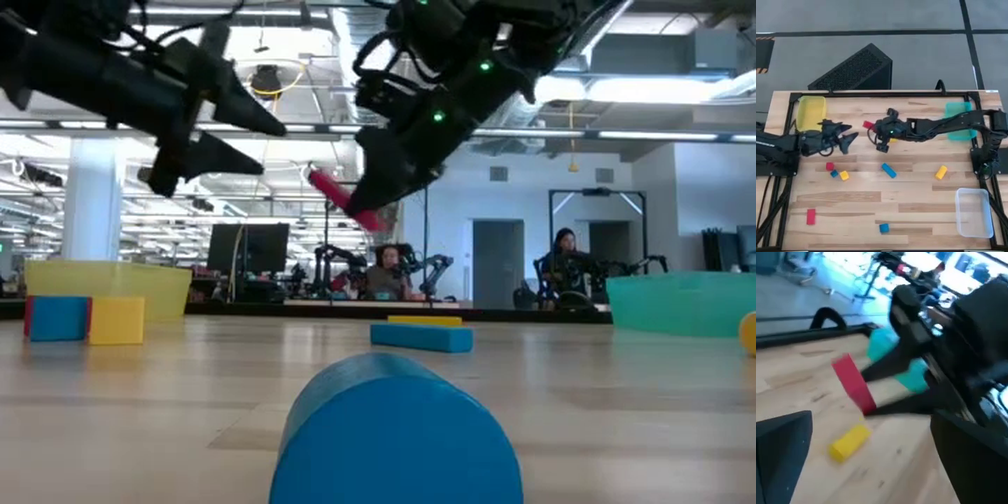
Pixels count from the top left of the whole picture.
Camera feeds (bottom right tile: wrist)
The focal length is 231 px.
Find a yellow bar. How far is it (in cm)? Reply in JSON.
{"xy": [848, 442], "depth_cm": 32.1}
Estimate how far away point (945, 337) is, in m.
0.213
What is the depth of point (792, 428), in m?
0.084
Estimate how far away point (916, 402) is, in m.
0.195
